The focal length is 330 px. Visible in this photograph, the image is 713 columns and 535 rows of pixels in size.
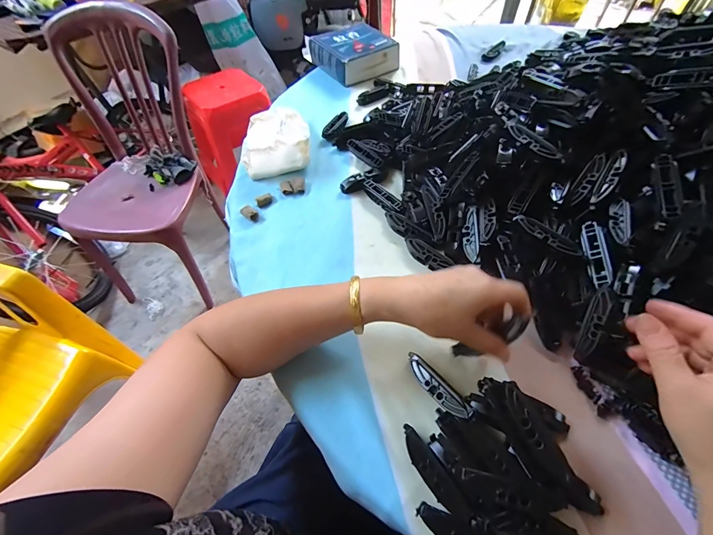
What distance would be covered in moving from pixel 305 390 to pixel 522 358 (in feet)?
0.724

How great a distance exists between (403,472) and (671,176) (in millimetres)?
394

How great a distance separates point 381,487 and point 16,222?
182.3 cm

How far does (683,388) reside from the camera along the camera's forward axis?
22.3cm

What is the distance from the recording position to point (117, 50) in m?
1.086

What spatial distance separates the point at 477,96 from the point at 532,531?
0.514 m

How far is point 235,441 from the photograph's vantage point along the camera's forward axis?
105.7 centimetres

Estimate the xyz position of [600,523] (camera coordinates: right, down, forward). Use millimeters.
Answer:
(193, 202, 263)

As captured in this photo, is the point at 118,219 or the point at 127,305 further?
the point at 127,305

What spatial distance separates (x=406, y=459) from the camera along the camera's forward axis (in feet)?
0.961

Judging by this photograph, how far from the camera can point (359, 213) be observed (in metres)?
0.469

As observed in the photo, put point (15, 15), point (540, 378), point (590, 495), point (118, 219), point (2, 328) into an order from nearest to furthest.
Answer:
point (590, 495) < point (540, 378) < point (2, 328) < point (118, 219) < point (15, 15)

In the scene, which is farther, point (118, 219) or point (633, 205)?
point (118, 219)

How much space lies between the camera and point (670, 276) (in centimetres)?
32.3

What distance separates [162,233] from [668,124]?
1.185 meters

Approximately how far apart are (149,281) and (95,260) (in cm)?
23.2

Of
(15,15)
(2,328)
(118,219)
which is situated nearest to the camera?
(2,328)

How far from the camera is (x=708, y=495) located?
209mm

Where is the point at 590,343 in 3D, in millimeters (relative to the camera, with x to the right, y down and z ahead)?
(227, 74, 322)

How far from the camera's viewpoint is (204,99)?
1.466 m

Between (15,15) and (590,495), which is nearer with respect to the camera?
(590,495)

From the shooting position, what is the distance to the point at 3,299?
112.5cm

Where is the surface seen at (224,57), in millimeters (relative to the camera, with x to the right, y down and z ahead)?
(-796, -1262, 1999)
